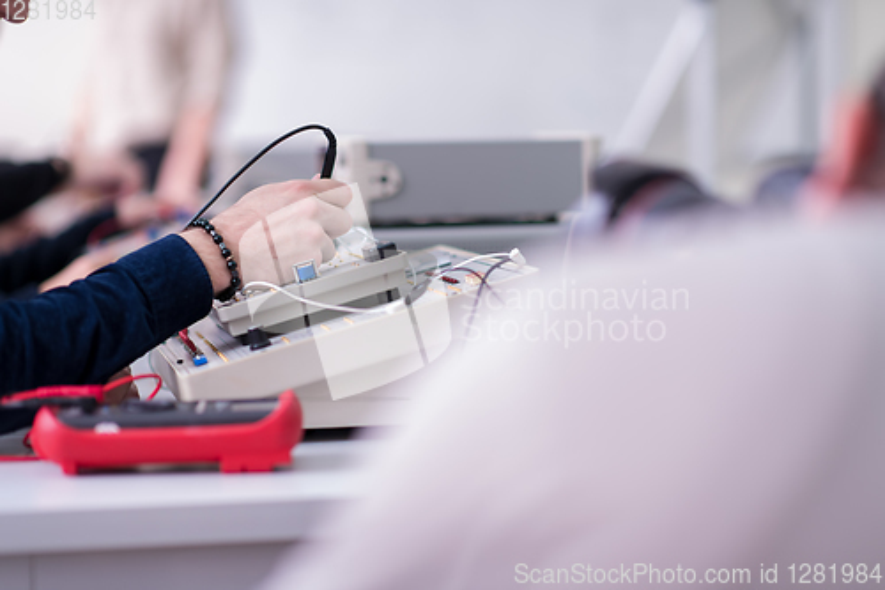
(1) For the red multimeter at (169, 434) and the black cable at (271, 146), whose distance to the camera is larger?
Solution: That's the black cable.
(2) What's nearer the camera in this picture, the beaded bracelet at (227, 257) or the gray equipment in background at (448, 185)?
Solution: Looks like the beaded bracelet.
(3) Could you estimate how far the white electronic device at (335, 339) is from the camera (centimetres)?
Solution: It's about 64.6 centimetres away.
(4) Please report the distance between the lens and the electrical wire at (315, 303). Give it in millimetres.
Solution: About 671 millimetres from the camera.
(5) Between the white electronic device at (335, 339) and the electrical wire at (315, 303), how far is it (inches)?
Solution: It comes to 1.6 inches.
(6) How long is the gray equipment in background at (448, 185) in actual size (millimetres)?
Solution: That's around 416 millimetres.
